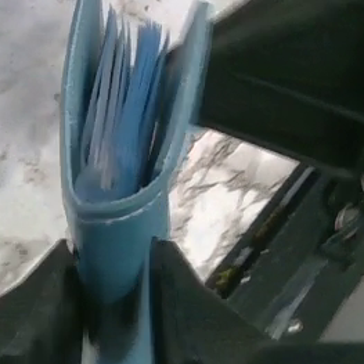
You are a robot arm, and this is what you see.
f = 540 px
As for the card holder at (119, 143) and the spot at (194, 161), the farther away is the spot at (194, 161).
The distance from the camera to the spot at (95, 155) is 4.0 inches.
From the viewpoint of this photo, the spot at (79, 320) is 5.0 inches away.
